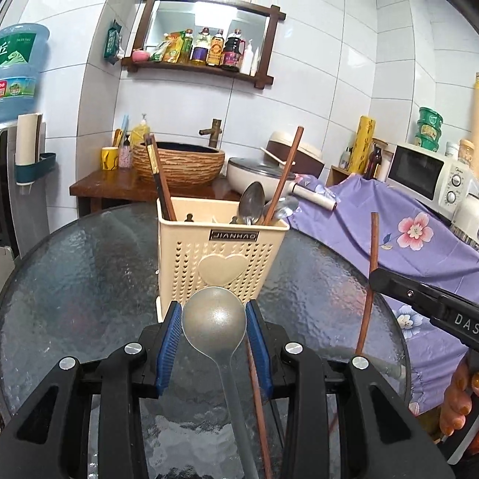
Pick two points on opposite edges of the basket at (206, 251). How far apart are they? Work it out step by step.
True size ~ 13.2 cm
Opposite edges: (158, 257), (275, 255)
Size in the image = sqrt((275 - 158)**2 + (257 - 255)**2) = 117 px
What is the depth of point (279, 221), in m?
0.260
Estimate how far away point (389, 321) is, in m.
0.354
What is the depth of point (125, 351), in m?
0.075
